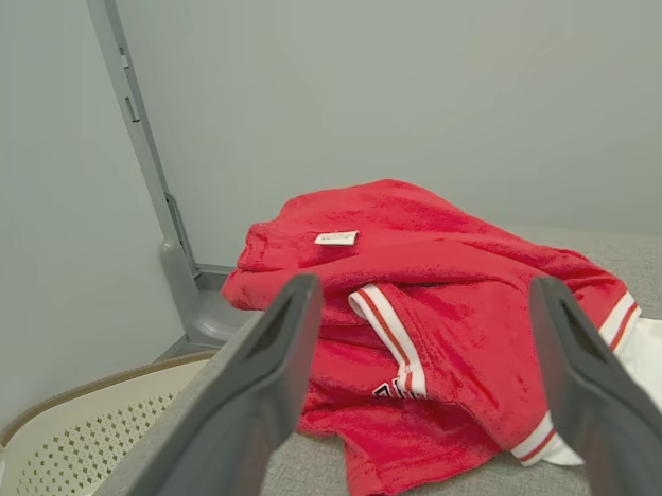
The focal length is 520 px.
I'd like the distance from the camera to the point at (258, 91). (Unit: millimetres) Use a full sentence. The point at (258, 91) appears at a camera distance of 884 millimetres.
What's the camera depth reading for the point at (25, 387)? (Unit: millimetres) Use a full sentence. The depth of the point at (25, 387) is 661 millimetres.
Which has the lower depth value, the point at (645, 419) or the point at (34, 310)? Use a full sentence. For the point at (645, 419) versus the point at (34, 310), closer to the camera is the point at (645, 419).
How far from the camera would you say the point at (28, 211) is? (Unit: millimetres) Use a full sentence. The point at (28, 211) is at a depth of 646 millimetres.
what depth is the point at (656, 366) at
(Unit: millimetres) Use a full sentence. From where the picture was taken, the point at (656, 366) is about 279 millimetres away.
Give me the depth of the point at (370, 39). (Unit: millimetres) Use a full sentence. In this image, the depth of the point at (370, 39) is roughly 769 millimetres.
